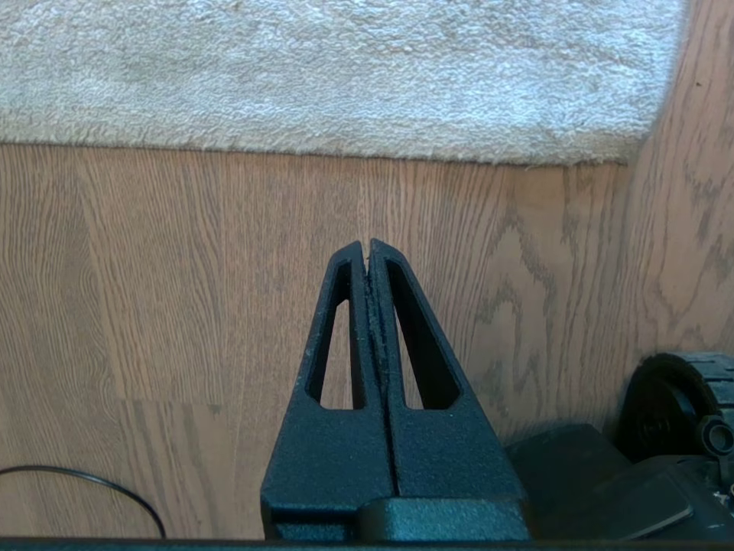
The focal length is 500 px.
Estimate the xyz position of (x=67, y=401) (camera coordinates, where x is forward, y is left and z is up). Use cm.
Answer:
(53.3, 34.1, -14.4)

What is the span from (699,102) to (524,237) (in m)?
0.17

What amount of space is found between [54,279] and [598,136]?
1.696ft

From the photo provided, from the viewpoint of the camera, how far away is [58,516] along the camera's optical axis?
60.1 cm

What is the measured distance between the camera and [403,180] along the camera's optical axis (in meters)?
0.45

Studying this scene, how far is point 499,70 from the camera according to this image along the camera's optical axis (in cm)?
40.8

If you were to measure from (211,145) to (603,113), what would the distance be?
0.32 meters

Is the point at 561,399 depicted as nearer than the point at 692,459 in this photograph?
No

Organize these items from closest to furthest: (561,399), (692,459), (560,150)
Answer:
(692,459) → (560,150) → (561,399)

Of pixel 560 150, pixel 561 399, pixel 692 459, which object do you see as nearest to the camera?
pixel 692 459

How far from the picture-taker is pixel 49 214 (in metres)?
0.45

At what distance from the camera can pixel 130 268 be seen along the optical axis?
47.1 centimetres

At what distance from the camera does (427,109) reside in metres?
0.42

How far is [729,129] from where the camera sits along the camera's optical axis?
0.45 m

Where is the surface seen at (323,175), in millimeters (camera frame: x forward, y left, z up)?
(444, 39, 88)

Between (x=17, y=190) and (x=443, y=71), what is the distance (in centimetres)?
39.6

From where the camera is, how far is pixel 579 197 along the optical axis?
18.35 inches

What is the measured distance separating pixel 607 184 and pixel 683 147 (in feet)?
0.22

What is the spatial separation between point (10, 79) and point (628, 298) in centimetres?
59.6

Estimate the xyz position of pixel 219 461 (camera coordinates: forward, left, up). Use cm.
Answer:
(57.4, 17.7, -22.3)

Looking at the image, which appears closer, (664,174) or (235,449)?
(664,174)

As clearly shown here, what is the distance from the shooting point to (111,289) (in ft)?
1.57

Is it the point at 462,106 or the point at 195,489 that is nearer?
the point at 462,106
